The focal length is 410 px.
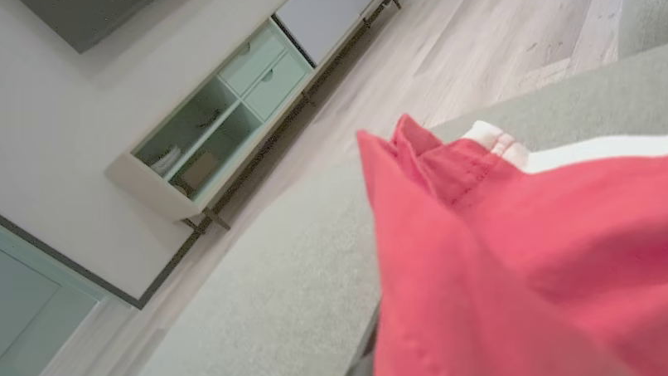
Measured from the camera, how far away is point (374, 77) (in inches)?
83.09

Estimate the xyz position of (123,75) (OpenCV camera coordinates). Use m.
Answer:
(-0.923, -0.483, 2.108)

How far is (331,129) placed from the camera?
1.97 metres

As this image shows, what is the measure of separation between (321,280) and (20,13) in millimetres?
2172

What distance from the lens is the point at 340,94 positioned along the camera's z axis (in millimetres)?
2310

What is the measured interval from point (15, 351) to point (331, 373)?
2490 millimetres

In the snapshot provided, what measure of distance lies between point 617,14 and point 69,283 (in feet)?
8.07

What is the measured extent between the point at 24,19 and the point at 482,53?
179.8 centimetres

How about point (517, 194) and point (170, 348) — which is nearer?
point (517, 194)

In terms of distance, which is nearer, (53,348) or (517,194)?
(517,194)

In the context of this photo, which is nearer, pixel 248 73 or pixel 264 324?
pixel 264 324

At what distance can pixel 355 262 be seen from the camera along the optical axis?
0.26m

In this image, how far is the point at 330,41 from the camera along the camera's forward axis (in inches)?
96.61

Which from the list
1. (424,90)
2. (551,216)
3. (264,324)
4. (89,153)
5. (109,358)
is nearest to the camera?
(551,216)

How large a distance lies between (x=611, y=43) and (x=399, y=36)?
1528 millimetres

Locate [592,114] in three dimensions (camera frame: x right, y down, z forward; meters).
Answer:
(0.139, -0.041, 0.209)

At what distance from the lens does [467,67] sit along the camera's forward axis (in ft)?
4.61

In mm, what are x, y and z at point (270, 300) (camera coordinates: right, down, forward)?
(-47, 84, 308)

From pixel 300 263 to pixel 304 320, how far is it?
0.239 ft

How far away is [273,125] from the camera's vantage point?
7.129 feet

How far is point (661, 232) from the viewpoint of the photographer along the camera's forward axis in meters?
0.10

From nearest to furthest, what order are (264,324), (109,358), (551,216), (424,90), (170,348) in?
(551,216) < (264,324) < (170,348) < (424,90) < (109,358)

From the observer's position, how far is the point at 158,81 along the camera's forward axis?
2193mm
